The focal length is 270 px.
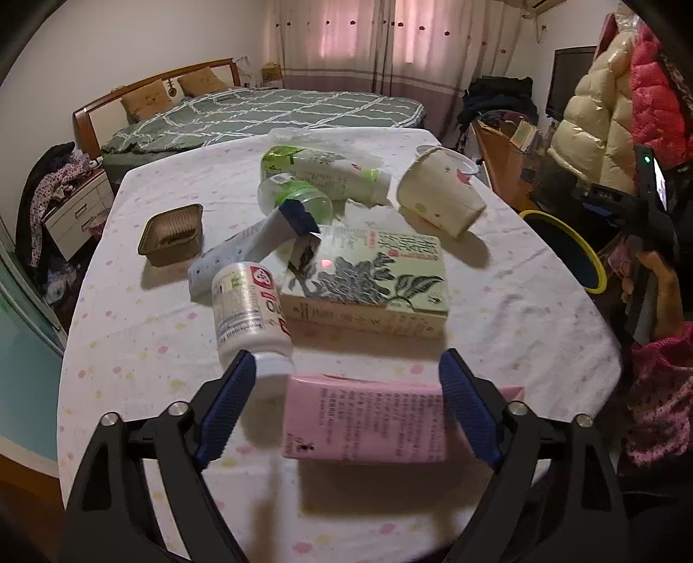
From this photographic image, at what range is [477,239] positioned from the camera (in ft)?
0.93

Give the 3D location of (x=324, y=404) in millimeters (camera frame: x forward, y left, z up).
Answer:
(105, 8, -51)

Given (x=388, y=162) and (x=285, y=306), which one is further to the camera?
(x=388, y=162)

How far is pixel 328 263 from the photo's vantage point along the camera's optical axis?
0.19 metres

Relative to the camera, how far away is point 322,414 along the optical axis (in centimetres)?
10.3

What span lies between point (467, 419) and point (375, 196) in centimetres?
26.1

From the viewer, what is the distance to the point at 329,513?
0.11m

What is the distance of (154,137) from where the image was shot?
119.6 centimetres

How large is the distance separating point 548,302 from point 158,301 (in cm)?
39.3

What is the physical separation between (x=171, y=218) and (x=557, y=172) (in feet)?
3.38

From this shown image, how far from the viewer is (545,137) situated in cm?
127.4

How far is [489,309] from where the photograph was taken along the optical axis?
0.22 metres

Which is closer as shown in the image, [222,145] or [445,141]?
[222,145]

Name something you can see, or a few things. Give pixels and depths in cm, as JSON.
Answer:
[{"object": "dotted tablecloth", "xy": [143, 347], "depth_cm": 17.0}, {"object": "paper cup", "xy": [438, 199], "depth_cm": 25.4}, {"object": "flowered box", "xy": [368, 277], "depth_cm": 18.8}, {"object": "brown tray", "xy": [173, 234], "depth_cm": 25.4}, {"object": "white bottle", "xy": [251, 312], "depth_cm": 15.0}, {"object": "tube", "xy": [247, 247], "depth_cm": 19.5}]

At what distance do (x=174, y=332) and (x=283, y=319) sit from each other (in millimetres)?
103

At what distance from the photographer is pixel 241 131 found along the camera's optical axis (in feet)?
3.54

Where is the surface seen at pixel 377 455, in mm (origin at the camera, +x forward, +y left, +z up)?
(95, -14, -72)

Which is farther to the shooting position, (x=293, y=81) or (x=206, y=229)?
(x=293, y=81)
